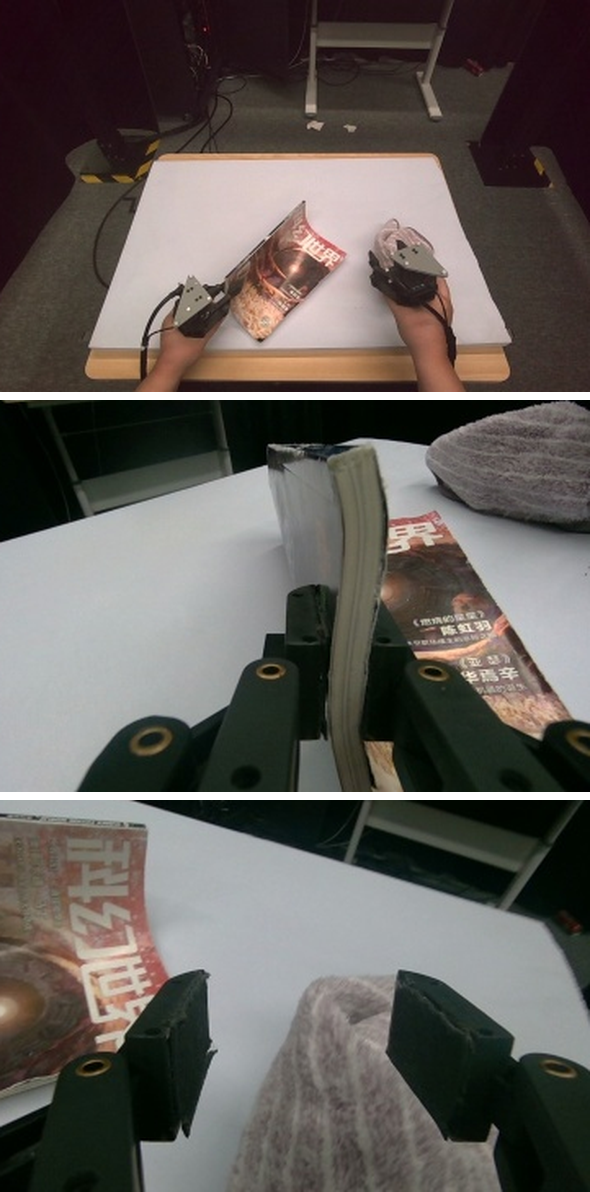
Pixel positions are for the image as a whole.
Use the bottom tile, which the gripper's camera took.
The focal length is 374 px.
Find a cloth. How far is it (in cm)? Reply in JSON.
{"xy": [337, 1106], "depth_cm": 12.5}
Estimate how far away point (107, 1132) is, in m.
0.05
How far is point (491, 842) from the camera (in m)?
1.60
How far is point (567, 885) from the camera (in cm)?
167.6
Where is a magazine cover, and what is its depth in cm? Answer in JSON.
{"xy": [11, 953], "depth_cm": 24.2}
